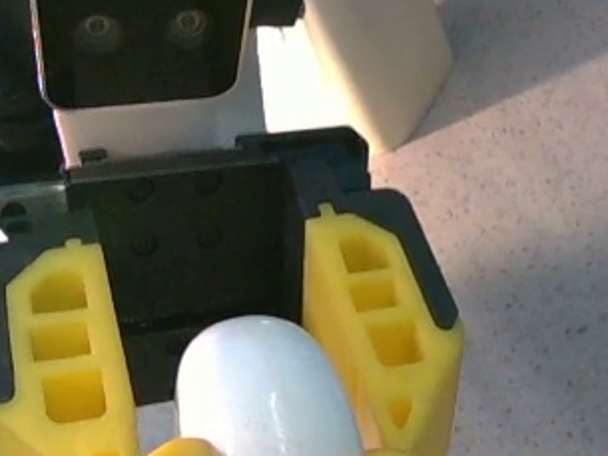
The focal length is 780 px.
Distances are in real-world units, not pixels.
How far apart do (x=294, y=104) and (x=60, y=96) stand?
0.392 meters

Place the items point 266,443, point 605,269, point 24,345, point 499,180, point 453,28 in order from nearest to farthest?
point 266,443 → point 24,345 → point 605,269 → point 499,180 → point 453,28

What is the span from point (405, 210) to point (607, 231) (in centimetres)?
26.6

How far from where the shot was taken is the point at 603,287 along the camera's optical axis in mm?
387

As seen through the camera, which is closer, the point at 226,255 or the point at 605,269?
the point at 226,255

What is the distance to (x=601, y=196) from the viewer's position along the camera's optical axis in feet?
1.407

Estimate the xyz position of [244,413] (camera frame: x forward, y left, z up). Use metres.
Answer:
(0.090, 0.007, -0.021)

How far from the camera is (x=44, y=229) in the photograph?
0.535ft

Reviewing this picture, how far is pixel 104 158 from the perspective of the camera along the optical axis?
19.4 cm

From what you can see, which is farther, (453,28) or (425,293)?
(453,28)

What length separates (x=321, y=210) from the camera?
176 millimetres

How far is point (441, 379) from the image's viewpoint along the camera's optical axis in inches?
5.93

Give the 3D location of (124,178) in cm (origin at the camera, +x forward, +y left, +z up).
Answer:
(17.7, 4.1, 1.1)

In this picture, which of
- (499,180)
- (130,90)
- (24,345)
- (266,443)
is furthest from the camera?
(499,180)

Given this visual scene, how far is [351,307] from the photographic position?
160 mm

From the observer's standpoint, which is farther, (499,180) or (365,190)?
(499,180)

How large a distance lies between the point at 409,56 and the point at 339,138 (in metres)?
0.346

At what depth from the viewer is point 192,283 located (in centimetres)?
19.8

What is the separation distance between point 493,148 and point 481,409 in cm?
19.0

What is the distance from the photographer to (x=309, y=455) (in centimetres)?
8.6

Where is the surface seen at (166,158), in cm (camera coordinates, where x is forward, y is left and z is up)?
(18.6, 3.3, 1.7)

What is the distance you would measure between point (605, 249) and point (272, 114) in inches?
10.12

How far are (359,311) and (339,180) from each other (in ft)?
0.117
